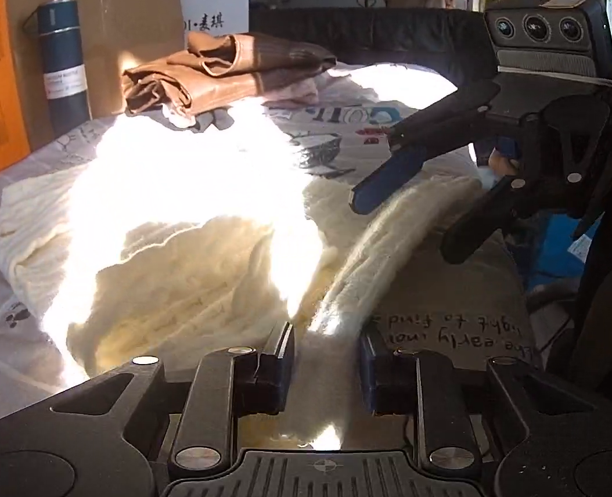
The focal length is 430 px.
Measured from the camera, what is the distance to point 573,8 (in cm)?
18.1

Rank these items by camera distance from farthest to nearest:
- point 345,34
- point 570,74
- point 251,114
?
point 345,34
point 251,114
point 570,74

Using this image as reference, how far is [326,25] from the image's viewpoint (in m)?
1.797

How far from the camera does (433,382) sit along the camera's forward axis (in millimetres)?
86

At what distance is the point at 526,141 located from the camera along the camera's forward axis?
0.217 metres

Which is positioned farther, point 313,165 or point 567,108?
point 313,165

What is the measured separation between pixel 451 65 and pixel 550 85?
5.504 ft

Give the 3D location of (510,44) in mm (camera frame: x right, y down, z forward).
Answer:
(134, -134, 240)

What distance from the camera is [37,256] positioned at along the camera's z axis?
24.1 centimetres

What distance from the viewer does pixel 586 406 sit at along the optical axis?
0.066 m

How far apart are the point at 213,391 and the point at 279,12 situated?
211.3 cm

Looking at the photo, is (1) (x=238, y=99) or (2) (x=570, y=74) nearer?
(2) (x=570, y=74)

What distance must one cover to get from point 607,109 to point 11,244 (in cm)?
38.0

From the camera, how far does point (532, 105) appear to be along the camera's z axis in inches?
8.80

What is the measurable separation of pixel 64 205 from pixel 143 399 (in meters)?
0.274

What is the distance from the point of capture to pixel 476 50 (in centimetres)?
161.4

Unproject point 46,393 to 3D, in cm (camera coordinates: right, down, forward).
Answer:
(-12.3, 7.0, 17.1)

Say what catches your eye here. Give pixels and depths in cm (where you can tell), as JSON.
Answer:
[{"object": "brown leather jacket", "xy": [221, 71], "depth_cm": 49.4}, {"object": "dark bottle", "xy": [61, 64], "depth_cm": 49.6}, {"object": "cream knitted sweater", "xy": [186, 245]}]
